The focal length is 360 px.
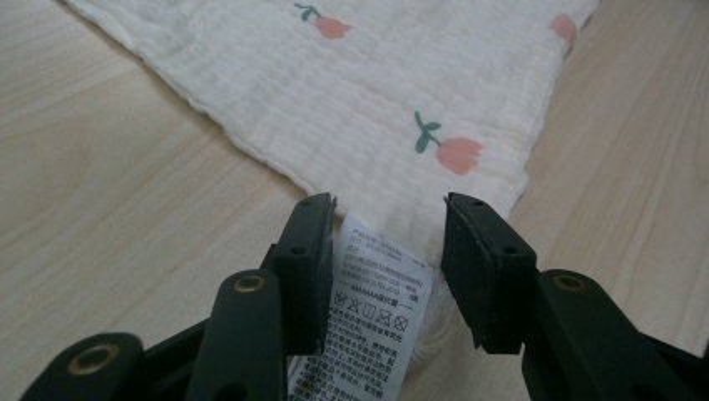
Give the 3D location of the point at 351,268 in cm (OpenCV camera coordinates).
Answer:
(0.0, 2.0, 10.5)

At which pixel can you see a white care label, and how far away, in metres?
[373, 314], 0.103 metres

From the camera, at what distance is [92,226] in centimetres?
10.5

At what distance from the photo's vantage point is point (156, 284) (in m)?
0.101

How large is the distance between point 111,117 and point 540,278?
0.136m

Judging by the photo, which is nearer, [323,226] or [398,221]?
[323,226]

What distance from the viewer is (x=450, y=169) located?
130 mm

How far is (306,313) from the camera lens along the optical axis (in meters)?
0.070

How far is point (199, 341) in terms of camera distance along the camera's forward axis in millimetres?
64

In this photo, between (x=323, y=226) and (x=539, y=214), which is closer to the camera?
(x=323, y=226)

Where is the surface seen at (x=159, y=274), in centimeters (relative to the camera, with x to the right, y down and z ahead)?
(-5.5, 2.1, 10.2)

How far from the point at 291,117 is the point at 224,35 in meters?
0.049

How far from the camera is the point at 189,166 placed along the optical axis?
0.388ft

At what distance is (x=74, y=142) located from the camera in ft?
0.381

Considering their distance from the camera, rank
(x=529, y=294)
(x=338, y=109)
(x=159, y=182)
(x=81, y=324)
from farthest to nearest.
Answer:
(x=338, y=109)
(x=159, y=182)
(x=81, y=324)
(x=529, y=294)

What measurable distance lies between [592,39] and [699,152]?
0.232ft

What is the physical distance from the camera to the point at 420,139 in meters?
0.135

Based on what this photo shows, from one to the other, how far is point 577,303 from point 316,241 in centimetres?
4.8
